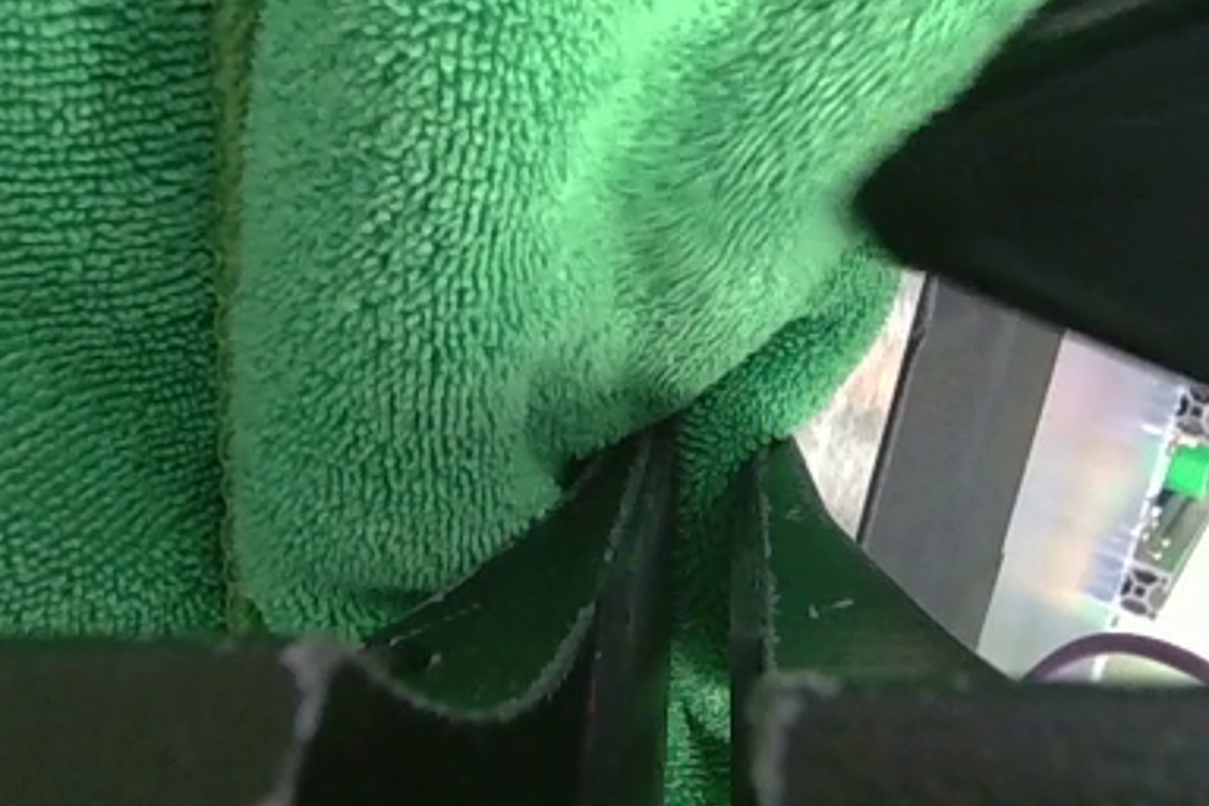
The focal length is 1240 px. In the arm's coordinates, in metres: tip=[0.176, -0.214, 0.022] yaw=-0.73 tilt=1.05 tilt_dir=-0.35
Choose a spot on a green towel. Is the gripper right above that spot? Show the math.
Green towel: at (247, 196)
Spot straight below the gripper: (574, 380)
Gap right in the picture ≈ -0.047 m
Gap up in the picture ≈ 0.051 m
Picture right, in the arm's axes = (cos(yaw), sin(yaw)) = (cos(-0.73), sin(-0.73)) = (0.745, -0.667)
Picture up, in the arm's axes = (-sin(yaw), cos(yaw)) = (0.667, 0.745)
Move = gap right × picture right + gap up × picture up = -0.047 × (0.745, -0.667) + 0.051 × (0.667, 0.745) = (-0.001, 0.069) m
New position = tip + move = (0.176, -0.214) + (-0.001, 0.069) = (0.175, -0.145) m
Length of the move = √((-0.001)² + 0.069²) = 0.069 m
Lined up (within 0.02 m)? 0.069 ≥ 0.02, so no
